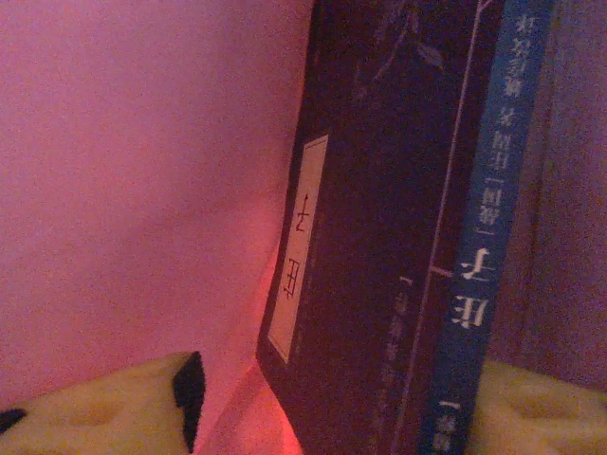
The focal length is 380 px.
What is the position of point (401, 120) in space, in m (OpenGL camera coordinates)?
(0.023, 0.025, -0.086)

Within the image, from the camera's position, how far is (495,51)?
2.37 inches

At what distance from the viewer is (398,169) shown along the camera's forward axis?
0.084 meters

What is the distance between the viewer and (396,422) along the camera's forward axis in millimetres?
70

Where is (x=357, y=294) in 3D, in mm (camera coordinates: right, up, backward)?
(13, -16, -93)

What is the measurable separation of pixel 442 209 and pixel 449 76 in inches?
1.04

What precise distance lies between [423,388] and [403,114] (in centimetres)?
5.8

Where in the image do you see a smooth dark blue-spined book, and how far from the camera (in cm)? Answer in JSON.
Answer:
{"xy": [379, 236], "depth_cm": 8.8}

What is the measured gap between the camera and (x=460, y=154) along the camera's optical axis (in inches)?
2.54

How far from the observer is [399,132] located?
8.6 centimetres

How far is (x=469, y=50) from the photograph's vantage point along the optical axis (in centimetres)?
6.7

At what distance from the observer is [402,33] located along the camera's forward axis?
0.092 meters

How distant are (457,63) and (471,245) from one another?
3.5 centimetres

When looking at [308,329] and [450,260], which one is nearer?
[450,260]

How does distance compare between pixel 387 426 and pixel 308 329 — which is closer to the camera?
pixel 387 426

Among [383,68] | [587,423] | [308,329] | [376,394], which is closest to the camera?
[587,423]

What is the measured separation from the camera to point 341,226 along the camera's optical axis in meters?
0.108

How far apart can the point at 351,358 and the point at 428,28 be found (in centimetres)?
7.8
